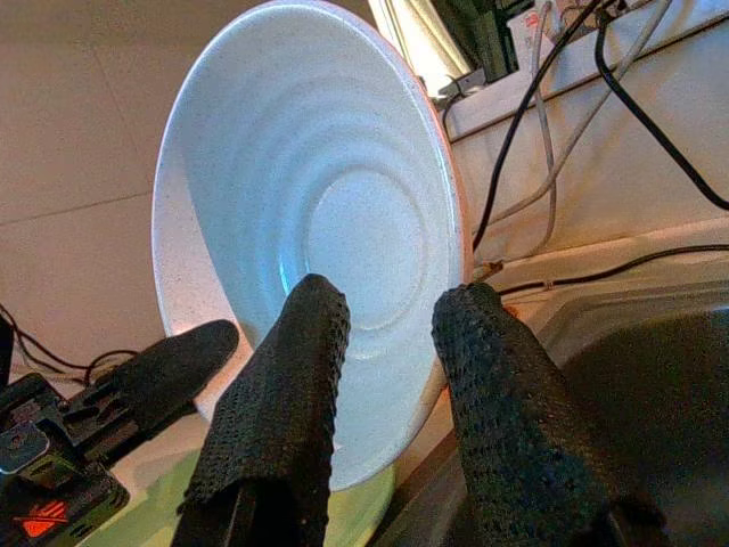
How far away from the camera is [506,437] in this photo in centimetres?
6.5

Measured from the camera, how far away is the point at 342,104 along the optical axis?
0.526 ft

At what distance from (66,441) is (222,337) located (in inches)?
2.88

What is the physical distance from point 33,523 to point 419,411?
14.5 cm

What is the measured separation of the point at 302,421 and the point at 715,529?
1.464 ft

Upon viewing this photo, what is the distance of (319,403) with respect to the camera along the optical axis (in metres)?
0.065

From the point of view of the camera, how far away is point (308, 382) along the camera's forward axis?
6.6cm

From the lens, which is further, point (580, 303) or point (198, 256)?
point (580, 303)

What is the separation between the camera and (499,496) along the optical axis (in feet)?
0.213

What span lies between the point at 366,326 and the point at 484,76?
48.6cm

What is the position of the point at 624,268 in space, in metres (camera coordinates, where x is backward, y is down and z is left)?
(-0.463, 0.004, -0.268)

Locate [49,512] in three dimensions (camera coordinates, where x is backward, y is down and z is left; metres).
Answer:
(-0.159, 0.088, 0.112)

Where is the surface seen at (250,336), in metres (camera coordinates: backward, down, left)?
(-0.217, 0.035, 0.055)

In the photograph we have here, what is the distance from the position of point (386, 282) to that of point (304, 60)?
0.082 meters

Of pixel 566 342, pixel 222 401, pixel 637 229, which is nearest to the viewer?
pixel 222 401

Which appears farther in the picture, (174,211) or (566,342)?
(566,342)

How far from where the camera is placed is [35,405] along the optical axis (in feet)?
0.614

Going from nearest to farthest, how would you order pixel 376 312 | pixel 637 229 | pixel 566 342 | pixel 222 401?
pixel 222 401 < pixel 376 312 < pixel 566 342 < pixel 637 229

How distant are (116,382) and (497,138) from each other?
45.3 cm

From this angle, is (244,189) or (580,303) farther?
(580,303)

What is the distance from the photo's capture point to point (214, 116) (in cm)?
18.5

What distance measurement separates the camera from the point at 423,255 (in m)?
0.153

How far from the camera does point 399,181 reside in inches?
6.29
